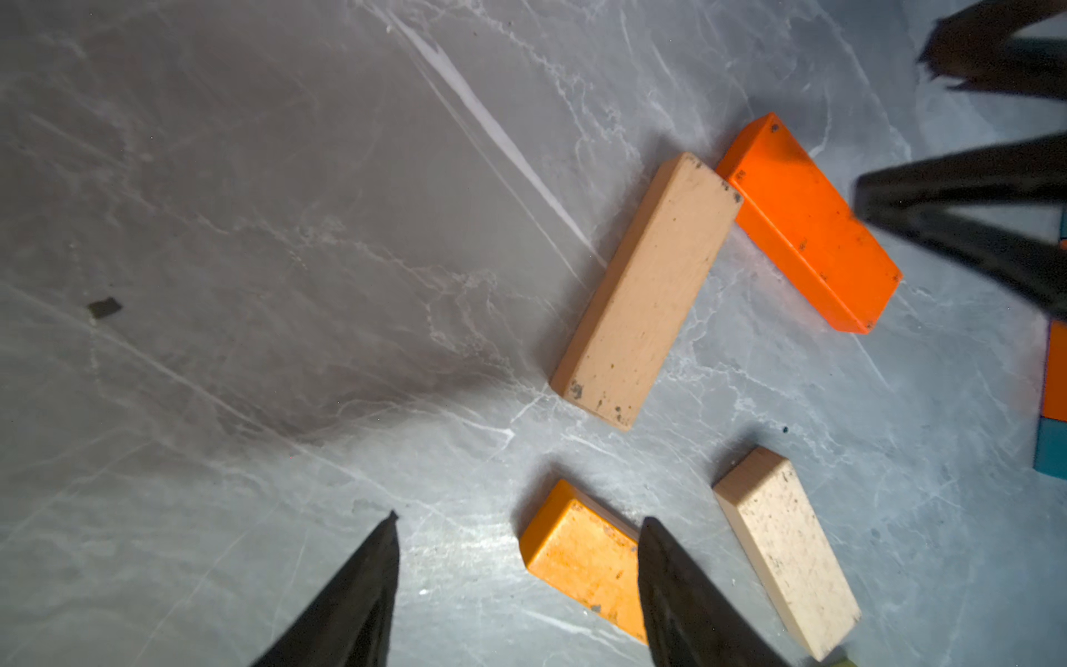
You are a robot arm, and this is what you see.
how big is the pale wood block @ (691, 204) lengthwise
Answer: approx. 8.9 cm
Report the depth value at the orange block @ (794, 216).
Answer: approx. 13.8 cm
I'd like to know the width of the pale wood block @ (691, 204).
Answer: approx. 3.2 cm
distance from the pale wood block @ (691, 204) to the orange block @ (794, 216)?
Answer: approx. 4.4 cm
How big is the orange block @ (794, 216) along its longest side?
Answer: approx. 8.8 cm
